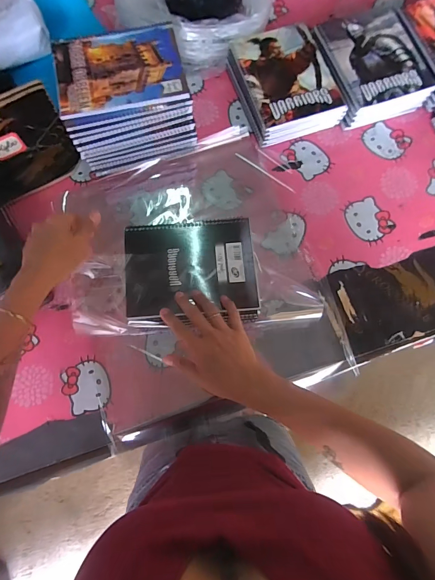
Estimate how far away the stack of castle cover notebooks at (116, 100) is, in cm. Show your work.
Edges: (109, 33), (139, 166)
True span: about 23.8 cm
Span in the image = sqrt((139 - 109)^2 + (166 - 33)^2) = 136 px
Focal length: about 330 px
Depth = focal length * true span / span in the image = 330 * 23.8 / 136 = 57.8 cm
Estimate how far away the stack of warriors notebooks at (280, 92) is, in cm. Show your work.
Edges: (263, 32), (307, 135)
True span: about 20.9 cm
Span in the image = sqrt((307 - 263)^2 + (135 - 32)^2) = 112 px
Depth = focal length * true span / span in the image = 330 * 20.9 / 112 = 61.6 cm
